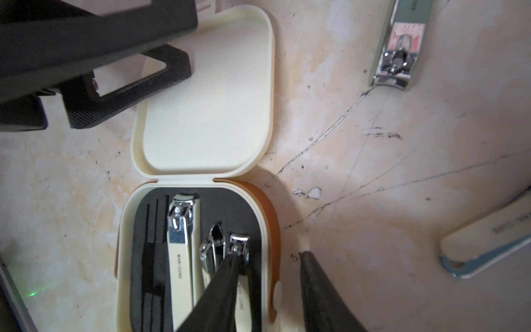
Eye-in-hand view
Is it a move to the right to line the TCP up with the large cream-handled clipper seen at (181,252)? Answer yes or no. No.
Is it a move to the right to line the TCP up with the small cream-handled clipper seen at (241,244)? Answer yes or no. No.
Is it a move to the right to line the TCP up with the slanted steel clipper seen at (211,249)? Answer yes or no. No.
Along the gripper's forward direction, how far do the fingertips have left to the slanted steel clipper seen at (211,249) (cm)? 1 centimeter or so.
